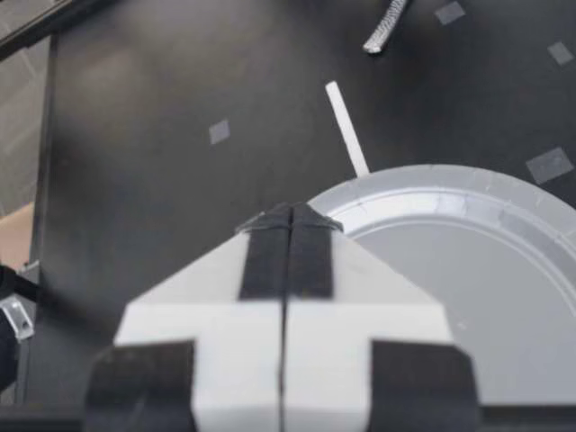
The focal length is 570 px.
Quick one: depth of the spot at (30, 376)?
Its depth is about 18.1 inches.
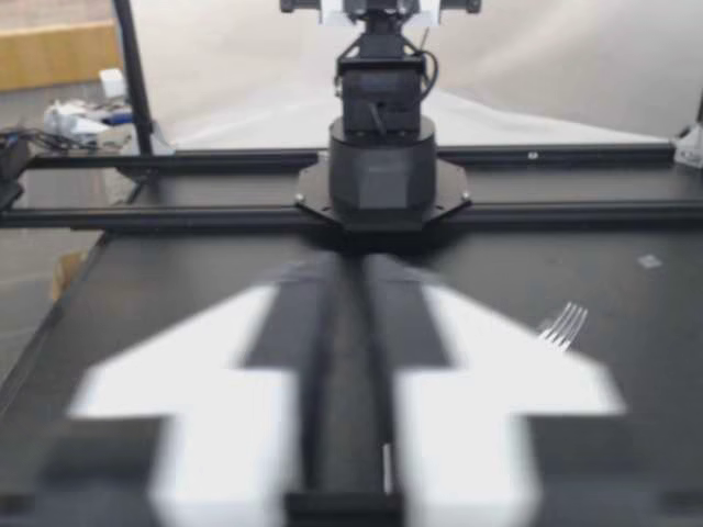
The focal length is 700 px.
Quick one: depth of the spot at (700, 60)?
Its depth is about 43.8 inches.
